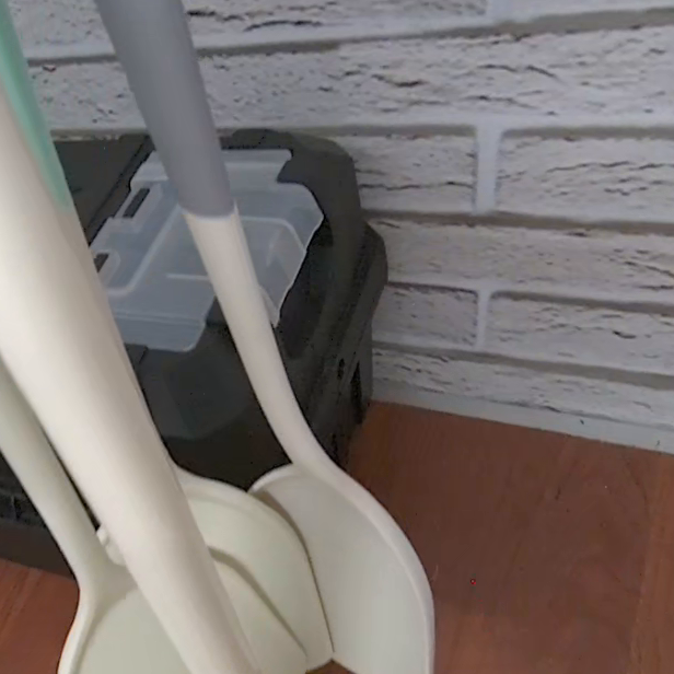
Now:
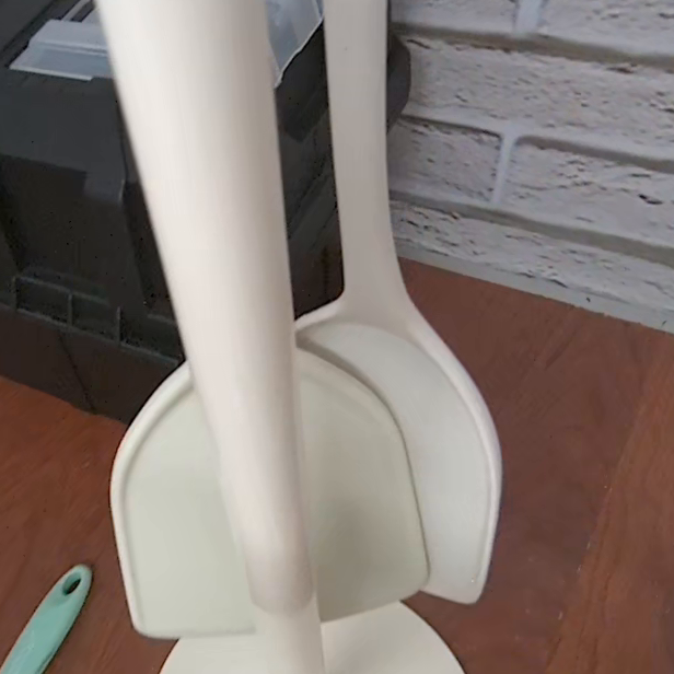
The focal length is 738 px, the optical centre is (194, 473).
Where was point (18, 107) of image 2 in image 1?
hidden
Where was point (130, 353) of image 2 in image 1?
hidden
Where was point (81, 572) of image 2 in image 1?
out of view
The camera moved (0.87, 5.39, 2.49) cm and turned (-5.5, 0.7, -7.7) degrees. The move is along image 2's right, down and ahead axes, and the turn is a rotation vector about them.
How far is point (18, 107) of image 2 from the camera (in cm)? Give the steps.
Same point in image 1: hidden, so can't triangulate
Depth ≈ 29.0 cm
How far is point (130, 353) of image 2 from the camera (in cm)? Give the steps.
Same point in image 1: hidden, so can't triangulate
Depth ≈ 34.7 cm
